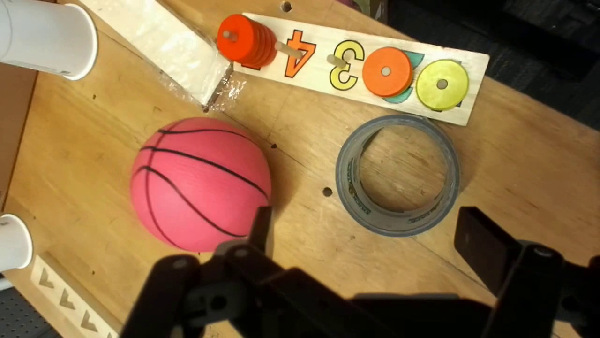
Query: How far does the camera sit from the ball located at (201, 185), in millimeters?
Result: Roughly 259 mm from the viewpoint.
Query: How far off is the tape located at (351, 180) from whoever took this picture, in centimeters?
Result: Its depth is about 28.9 cm.
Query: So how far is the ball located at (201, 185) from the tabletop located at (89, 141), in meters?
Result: Close to 0.280 m.
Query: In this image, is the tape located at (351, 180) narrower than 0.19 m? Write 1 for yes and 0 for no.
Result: 1
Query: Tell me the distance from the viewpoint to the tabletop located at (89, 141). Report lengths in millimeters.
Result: 447 mm, roughly.
